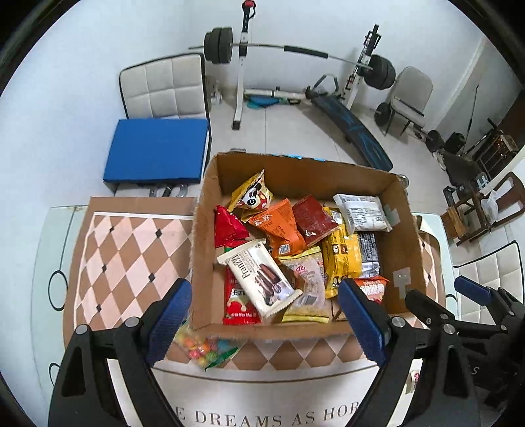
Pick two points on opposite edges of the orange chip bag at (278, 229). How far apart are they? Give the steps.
Physical span ≈ 8.5 cm
Endpoints: (267, 208), (291, 254)
Span in the image = √((291 - 267)² + (254 - 208)²) = 52 px
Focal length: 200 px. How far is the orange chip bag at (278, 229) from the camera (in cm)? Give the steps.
Depth = focal length × physical span / span in the image = 200 × 8.5 / 52 = 32.7 cm
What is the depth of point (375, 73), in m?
1.06
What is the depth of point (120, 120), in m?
0.64
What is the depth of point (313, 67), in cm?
133.8
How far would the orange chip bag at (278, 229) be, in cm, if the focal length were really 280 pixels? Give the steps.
Depth = focal length × physical span / span in the image = 280 × 8.5 / 52 = 45.8 cm
